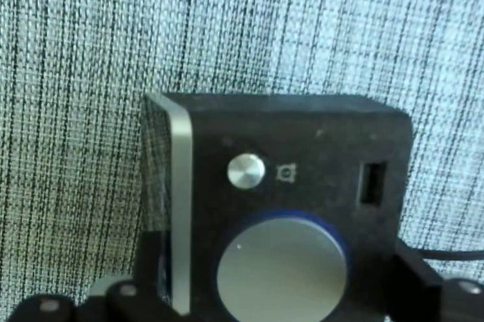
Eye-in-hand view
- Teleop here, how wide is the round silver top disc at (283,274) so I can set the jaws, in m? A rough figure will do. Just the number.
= 0.04
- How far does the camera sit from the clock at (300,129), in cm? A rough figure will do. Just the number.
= 13
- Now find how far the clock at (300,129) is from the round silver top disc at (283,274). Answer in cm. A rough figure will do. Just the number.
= 4
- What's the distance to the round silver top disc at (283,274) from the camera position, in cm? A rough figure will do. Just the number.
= 14
